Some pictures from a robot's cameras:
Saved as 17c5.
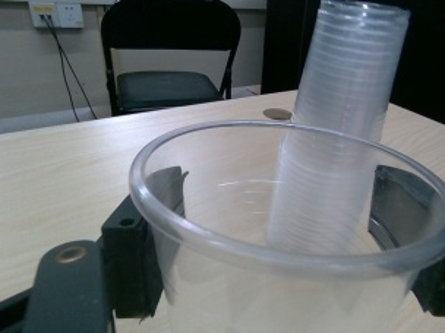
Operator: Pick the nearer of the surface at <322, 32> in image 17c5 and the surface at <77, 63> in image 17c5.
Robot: The surface at <322, 32> in image 17c5
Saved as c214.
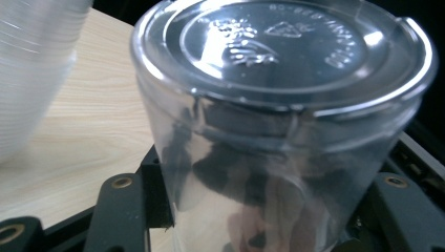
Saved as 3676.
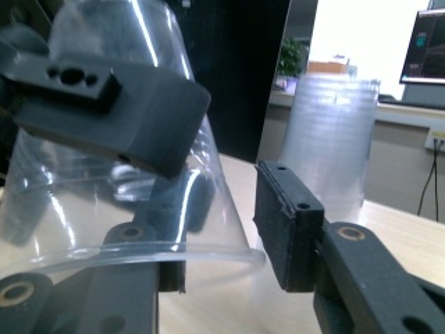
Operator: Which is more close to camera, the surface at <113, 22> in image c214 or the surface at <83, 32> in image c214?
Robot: The surface at <83, 32> in image c214
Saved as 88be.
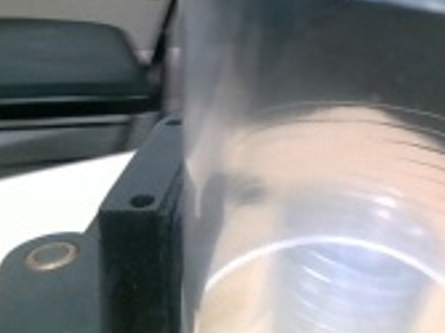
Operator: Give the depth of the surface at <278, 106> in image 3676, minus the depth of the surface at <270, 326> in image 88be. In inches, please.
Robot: 70.9 inches
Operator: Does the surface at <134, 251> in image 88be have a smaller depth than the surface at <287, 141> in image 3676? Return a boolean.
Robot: True
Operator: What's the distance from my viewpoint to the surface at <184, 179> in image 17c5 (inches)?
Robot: 4.5 inches
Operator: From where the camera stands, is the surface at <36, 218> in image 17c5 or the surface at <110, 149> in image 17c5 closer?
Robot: The surface at <36, 218> in image 17c5
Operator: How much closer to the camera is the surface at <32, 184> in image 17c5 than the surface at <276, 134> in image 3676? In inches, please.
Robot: 62.7 inches
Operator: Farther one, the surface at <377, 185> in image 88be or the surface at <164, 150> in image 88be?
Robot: The surface at <164, 150> in image 88be
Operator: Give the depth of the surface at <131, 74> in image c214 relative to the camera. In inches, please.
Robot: 16.0 inches
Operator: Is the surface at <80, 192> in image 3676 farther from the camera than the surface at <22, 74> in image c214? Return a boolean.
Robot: False
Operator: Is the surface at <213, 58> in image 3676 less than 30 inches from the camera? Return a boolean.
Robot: False
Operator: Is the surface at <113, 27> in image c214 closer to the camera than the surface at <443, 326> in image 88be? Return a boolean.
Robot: False
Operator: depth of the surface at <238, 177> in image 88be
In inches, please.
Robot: 2.7 inches
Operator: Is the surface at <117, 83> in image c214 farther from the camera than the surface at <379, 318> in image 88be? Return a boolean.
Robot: True
